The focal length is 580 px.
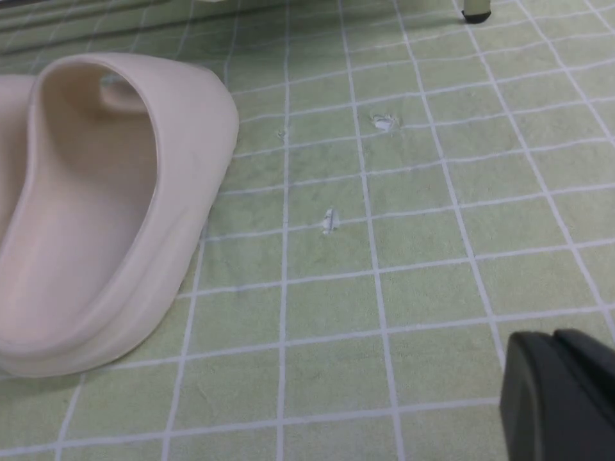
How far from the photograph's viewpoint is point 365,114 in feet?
1.333

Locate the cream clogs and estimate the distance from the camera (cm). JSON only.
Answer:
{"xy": [84, 210], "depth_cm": 35.2}

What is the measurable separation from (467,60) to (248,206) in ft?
0.671

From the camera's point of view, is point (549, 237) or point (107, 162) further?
point (107, 162)

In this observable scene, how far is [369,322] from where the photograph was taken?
0.281m

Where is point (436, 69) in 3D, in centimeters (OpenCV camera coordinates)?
(9.5, -11.9, 43.2)

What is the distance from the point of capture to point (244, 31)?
21.11 inches

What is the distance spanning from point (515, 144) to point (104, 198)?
25.5 cm

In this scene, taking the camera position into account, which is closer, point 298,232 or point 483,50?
point 298,232

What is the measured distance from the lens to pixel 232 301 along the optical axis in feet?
1.002

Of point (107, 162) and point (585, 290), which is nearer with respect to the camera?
point (585, 290)

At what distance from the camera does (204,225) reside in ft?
1.157

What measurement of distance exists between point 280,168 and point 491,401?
0.661 ft

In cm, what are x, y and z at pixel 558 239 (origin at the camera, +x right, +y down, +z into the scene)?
(12.8, 0.4, 29.7)

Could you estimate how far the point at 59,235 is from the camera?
13.12 inches

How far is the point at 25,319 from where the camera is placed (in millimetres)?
292

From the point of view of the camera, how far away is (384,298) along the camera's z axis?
0.290 metres

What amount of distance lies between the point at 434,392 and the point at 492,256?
0.274ft
